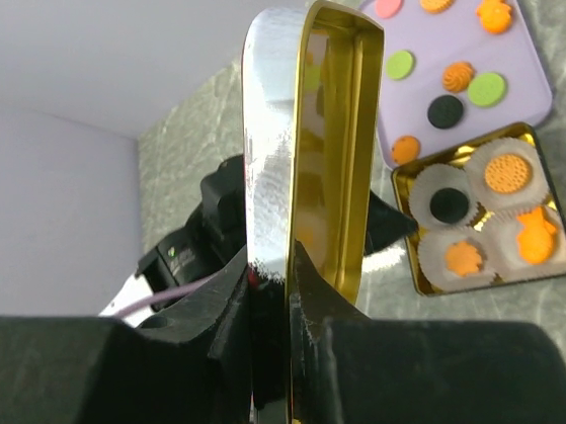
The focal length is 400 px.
point (443, 123) compared to point (548, 270), nearer:
Point (548, 270)
d(point (548, 270), point (555, 290)):
0.024 m
distance camera to point (456, 17):
0.537 m
point (432, 193) depth from viewpoint:
0.529 m
depth to point (553, 206):
0.433 m
point (555, 290) depth estimate:
0.435 m
camera depth of point (452, 251):
0.498 m
